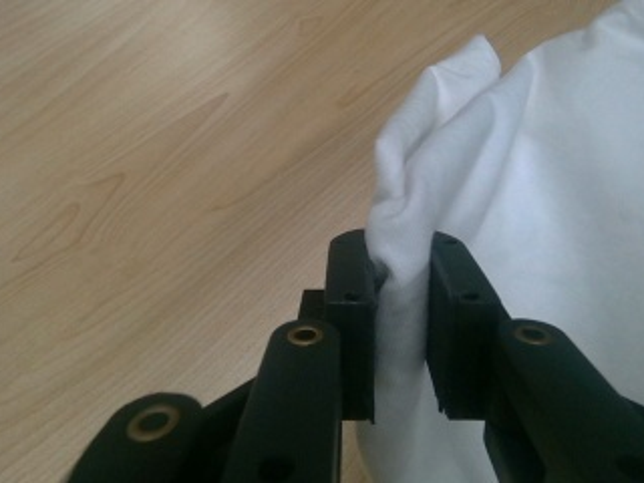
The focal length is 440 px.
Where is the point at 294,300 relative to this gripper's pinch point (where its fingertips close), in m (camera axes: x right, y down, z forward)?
(-0.028, 0.019, 0.084)

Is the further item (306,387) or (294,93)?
(294,93)

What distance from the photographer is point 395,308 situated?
9.2cm

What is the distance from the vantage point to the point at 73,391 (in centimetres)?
18.1

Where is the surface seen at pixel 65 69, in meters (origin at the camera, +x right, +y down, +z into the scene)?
(-0.146, -0.099, 0.258)

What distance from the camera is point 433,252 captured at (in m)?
0.093

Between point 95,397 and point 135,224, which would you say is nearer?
point 95,397

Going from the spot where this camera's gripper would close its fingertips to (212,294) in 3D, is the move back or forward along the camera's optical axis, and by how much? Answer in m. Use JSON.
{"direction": "forward", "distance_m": 0.085}

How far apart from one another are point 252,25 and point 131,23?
7.4 cm

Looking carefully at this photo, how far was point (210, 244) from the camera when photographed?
20.9 cm

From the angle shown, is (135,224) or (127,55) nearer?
(135,224)

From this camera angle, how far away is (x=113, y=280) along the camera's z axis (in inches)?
7.93

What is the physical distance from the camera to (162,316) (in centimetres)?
19.4

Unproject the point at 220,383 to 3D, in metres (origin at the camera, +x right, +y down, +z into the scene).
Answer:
(-0.041, 0.058, 0.181)

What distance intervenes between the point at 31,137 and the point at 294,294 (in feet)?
0.541

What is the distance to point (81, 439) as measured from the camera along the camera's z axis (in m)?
0.173

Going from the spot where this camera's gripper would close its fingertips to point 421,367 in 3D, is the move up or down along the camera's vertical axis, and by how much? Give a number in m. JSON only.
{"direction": "down", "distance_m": 0.020}

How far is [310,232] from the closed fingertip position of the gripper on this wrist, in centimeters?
10.2

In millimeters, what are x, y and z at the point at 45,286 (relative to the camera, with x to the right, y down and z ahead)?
(-123, 20, 201)

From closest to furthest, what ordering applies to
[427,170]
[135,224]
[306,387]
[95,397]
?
[306,387] < [427,170] < [95,397] < [135,224]

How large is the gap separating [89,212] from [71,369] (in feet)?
0.244

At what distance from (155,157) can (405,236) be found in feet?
0.577

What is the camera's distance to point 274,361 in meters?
0.066

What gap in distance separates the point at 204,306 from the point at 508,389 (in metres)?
0.154

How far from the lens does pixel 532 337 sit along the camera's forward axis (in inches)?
2.70

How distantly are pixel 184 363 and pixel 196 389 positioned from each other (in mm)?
12

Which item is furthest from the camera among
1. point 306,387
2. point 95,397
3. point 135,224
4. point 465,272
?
point 135,224
